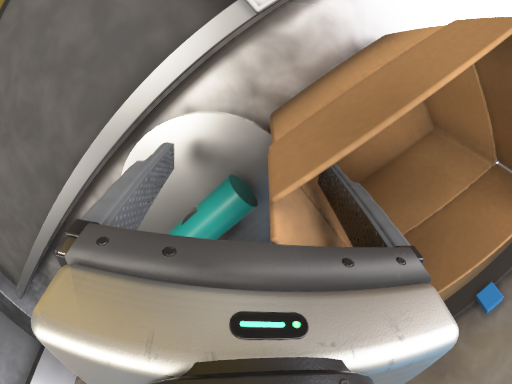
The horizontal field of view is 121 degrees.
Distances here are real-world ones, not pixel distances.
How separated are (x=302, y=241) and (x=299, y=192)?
0.199 feet

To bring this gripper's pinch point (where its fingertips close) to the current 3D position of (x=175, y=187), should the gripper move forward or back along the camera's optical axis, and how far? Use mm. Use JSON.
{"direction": "forward", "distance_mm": 42}

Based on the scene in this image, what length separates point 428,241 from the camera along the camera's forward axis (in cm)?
16.7

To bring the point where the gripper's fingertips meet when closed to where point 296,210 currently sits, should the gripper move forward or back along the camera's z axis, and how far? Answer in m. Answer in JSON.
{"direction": "back", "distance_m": 0.080}

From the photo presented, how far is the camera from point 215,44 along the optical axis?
0.193 metres

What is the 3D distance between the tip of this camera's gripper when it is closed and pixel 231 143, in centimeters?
3.8

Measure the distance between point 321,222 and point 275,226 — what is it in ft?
0.285

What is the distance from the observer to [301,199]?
0.153m

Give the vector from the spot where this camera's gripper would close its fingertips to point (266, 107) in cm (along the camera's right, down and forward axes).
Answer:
(1.8, -6.9, 5.4)

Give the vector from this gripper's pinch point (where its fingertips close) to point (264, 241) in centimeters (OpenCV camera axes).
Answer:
(1.7, 8.5, 8.5)

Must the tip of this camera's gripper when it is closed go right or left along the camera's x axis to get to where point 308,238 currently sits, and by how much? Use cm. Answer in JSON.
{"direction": "right", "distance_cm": 3.2}

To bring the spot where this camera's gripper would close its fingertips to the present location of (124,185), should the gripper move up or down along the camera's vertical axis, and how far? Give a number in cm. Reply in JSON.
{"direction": "down", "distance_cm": 2.1}

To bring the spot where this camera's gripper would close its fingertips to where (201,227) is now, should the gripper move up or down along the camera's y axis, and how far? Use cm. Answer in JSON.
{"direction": "down", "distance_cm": 5.9}

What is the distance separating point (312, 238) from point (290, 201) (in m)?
0.023

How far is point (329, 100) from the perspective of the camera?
5.95 inches

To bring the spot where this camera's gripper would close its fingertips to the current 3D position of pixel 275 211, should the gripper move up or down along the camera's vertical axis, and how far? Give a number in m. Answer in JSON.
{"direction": "down", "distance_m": 0.033}

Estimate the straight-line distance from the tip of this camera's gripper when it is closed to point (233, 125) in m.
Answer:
0.046

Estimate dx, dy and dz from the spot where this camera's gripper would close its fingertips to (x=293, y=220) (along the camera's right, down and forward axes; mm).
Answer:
(24, 38, -96)

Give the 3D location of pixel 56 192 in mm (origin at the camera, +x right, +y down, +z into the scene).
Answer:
(-301, 1, 281)

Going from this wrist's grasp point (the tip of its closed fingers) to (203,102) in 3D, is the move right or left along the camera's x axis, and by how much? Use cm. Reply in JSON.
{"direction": "left", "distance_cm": 5.2}
